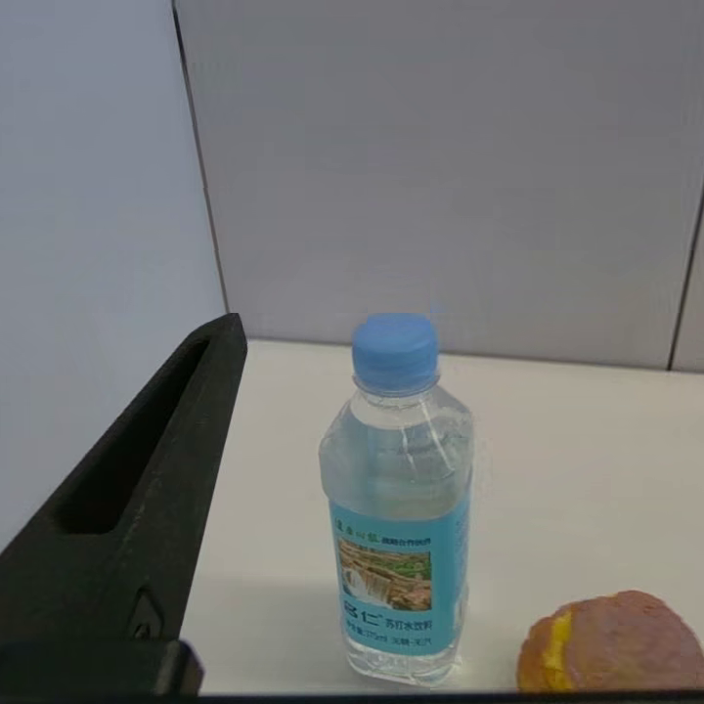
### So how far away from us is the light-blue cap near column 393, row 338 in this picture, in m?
Around 0.229m.

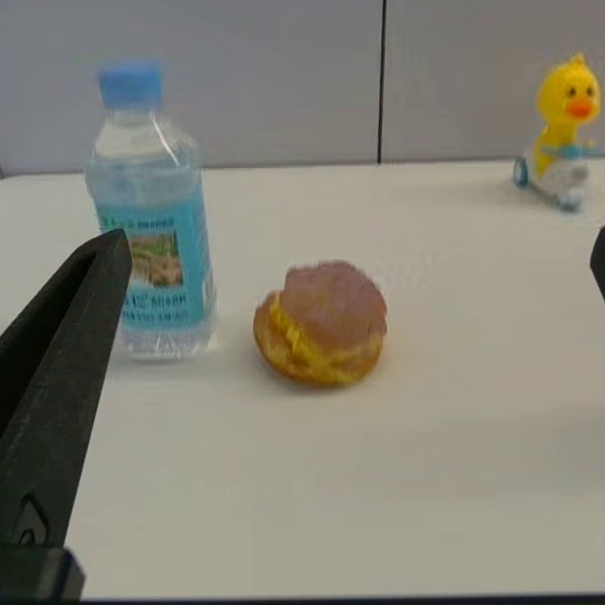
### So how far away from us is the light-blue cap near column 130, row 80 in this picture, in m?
Around 0.310m.

